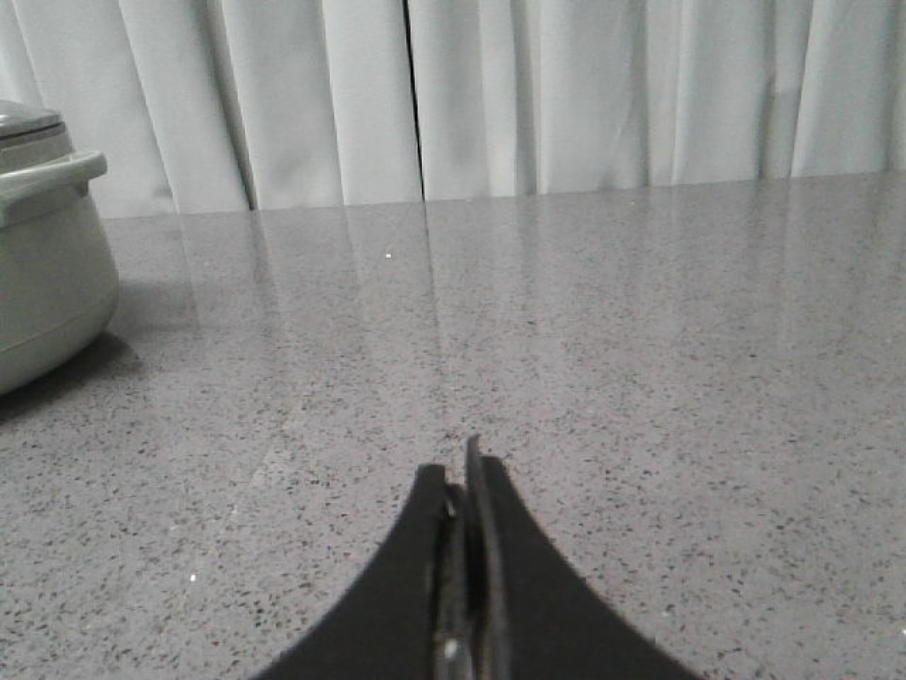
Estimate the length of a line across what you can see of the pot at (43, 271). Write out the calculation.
Actual size: about 14.2 cm
Edge pixels: (60, 116), (60, 364)
Apparent size = 364 - 116 = 248 px
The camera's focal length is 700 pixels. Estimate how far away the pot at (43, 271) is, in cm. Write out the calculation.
Distance = focal length * actual size / apparent size = 700 * 14.2 / 248 = 40.1 cm
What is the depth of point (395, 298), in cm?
49.1
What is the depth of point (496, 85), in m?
0.71
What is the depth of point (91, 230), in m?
0.41
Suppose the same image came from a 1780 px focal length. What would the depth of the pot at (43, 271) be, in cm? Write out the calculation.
Distance = focal length * actual size / apparent size = 1780 * 14.2 / 248 = 101.9 cm
